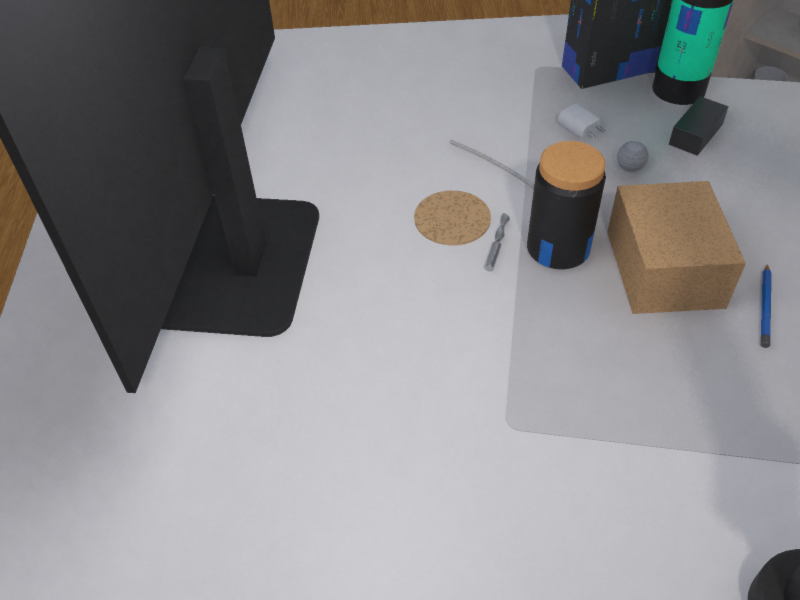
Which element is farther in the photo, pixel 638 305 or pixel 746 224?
pixel 746 224

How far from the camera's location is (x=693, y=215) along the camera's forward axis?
91.2cm

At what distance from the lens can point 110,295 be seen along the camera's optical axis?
645 millimetres

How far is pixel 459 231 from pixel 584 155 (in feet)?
0.627

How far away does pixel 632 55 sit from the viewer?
1.188 m

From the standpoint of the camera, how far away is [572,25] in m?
1.176

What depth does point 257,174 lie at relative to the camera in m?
1.100

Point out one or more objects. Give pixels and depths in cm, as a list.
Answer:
- pencil [766, 308]: 90.8 cm
- jar [565, 204]: 88.3 cm

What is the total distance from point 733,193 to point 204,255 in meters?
0.673

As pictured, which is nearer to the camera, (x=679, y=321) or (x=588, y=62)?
(x=679, y=321)

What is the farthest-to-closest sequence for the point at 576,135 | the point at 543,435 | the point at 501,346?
the point at 576,135 → the point at 501,346 → the point at 543,435

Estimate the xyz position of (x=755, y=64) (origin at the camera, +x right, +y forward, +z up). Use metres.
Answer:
(1.043, 2.391, 0.691)

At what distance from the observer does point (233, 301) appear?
36.94 inches

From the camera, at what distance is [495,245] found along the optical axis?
98.3 centimetres

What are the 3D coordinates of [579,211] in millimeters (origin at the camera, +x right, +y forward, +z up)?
(196, 891, 97)

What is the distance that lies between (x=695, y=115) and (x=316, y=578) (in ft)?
2.573

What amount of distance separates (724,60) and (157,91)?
6.284 feet

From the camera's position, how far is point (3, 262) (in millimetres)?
2043
